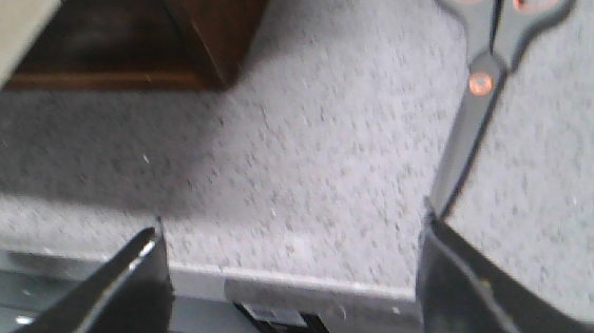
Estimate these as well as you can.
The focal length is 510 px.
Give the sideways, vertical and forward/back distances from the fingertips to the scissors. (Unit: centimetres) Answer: right by 11.7 centimeters, up by 2.1 centimeters, forward by 18.4 centimeters
